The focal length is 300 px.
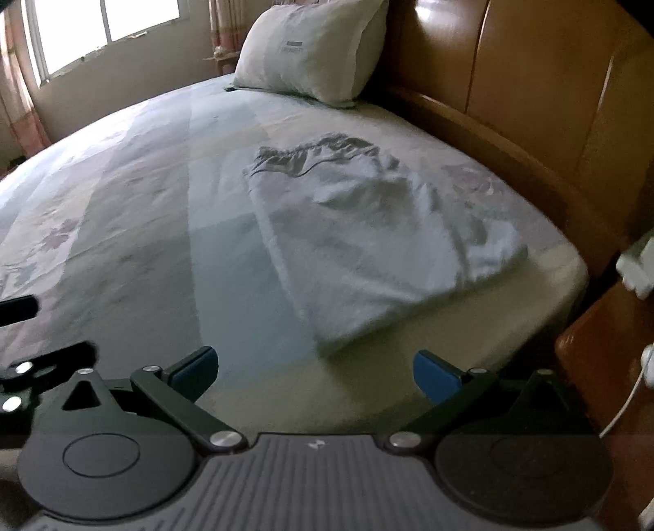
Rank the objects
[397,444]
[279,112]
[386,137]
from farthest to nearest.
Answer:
[279,112] → [386,137] → [397,444]

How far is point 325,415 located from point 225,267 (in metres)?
0.201

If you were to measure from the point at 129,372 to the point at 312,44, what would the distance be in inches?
31.59

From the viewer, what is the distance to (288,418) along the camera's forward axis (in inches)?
8.89

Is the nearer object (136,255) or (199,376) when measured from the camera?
(199,376)

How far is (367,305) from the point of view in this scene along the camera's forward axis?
256mm

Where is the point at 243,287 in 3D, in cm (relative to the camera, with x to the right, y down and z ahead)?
(-7.6, 0.7, 31.7)

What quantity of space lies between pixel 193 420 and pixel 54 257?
1.807ft

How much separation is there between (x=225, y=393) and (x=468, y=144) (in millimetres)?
566

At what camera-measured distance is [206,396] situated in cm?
24.0

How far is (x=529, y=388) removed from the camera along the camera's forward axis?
7.1cm

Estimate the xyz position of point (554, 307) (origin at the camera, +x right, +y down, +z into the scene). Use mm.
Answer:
(271, 30, 264)

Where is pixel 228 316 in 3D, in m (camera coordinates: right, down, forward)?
(-0.086, 0.035, 0.294)

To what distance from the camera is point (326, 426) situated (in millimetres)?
222

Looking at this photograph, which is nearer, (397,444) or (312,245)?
(397,444)

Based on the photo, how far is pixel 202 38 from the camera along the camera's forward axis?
5.870 feet

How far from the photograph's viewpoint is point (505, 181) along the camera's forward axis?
0.428 metres

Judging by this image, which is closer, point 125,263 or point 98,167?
point 125,263

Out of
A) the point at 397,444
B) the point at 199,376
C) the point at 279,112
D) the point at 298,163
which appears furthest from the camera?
the point at 279,112

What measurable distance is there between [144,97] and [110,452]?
2.874m

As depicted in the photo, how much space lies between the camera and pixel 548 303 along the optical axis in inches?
10.54

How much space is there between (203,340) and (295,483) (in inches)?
9.94

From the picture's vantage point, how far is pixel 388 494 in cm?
4.3
